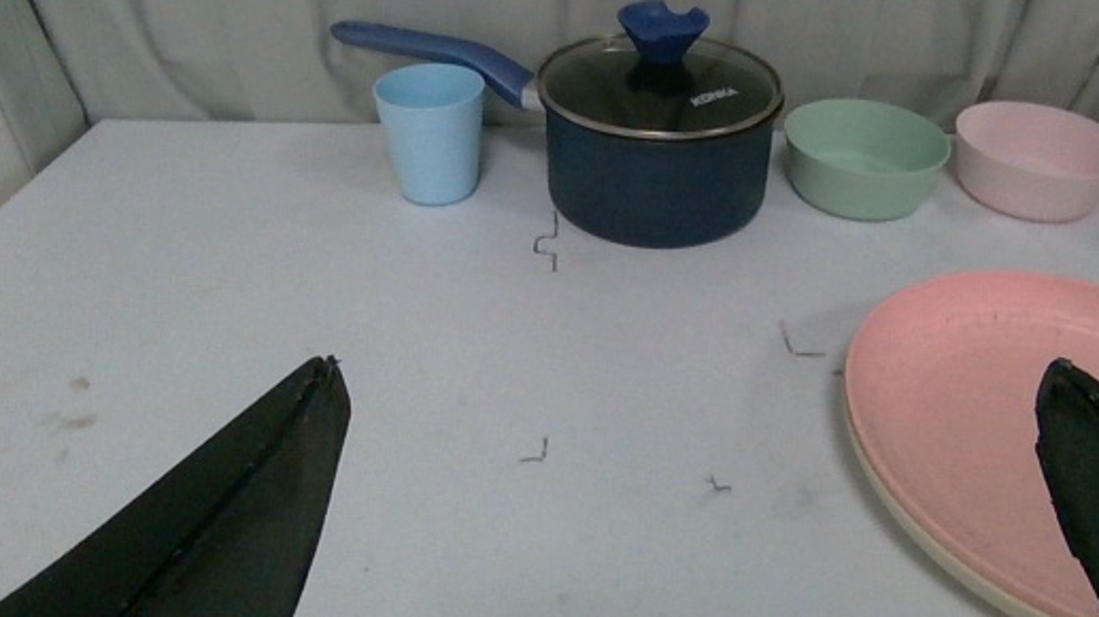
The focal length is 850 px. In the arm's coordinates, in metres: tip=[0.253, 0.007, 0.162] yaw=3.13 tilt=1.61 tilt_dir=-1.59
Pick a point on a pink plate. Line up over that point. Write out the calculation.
Pink plate: at (949, 360)
Spot straight below the gripper: below the picture
Offset right in the picture ≈ 0.192 m
Offset up in the picture ≈ 0.282 m
Picture right, in the arm's axes = (cos(yaw), sin(yaw)) = (cos(3.13), sin(3.13)) = (-1.000, 0.012)
Picture up, in the arm's axes = (-sin(yaw), cos(yaw)) = (-0.012, -1.000)
Move = offset right · picture right + offset up · picture up = 0.192 · (-1.000, 0.012) + 0.282 · (-0.012, -1.000) = (-0.195, -0.280) m
Goal = tip + move = (0.253, 0.007) + (-0.195, -0.280) = (0.058, -0.273) m
Length of the move = √((-0.195)² + (-0.280)²) = 0.341 m
Lined up before moving (within 0.02 m)? 0.341 ≥ 0.02, so no
